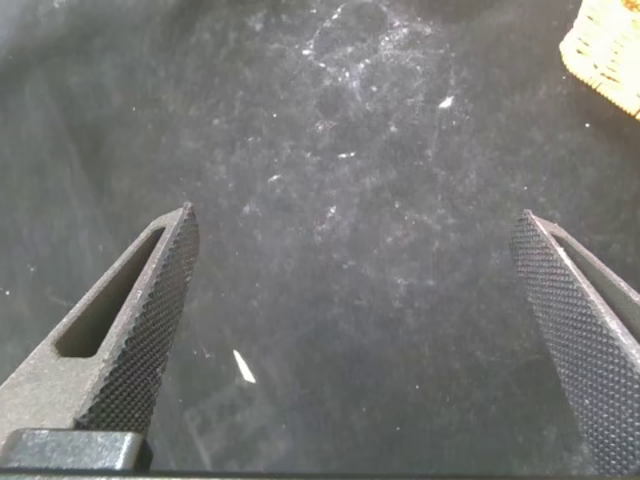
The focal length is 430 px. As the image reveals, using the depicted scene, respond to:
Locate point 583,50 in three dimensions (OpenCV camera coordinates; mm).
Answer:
(158, -114, 257)

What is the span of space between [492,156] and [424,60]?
90 millimetres

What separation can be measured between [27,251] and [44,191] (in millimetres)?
51

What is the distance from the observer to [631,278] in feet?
0.72

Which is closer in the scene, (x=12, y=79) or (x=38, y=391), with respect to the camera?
(x=38, y=391)

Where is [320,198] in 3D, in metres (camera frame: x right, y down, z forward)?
(0.000, -0.027, 0.282)

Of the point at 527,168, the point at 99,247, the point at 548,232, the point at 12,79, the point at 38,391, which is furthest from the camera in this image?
the point at 12,79

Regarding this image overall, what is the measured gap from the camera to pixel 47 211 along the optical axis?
34.0cm

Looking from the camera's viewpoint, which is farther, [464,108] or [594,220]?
[464,108]

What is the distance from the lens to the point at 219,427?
0.24m

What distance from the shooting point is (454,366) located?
22.6cm

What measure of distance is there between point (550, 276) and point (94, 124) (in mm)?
369

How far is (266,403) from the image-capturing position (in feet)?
0.80

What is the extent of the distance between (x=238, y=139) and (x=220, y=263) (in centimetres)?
9.5

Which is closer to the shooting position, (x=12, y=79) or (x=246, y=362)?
(x=246, y=362)

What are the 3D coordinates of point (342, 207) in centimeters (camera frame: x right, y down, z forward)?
(1.4, -2.1, 27.6)

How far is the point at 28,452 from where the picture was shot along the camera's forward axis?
2.67 inches

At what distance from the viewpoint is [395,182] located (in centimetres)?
27.3

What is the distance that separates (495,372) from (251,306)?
0.14 meters

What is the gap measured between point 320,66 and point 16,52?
323mm

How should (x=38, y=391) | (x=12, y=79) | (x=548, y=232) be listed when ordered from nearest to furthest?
(x=38, y=391) < (x=548, y=232) < (x=12, y=79)

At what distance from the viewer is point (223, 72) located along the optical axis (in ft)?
1.14

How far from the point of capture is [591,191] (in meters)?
0.24
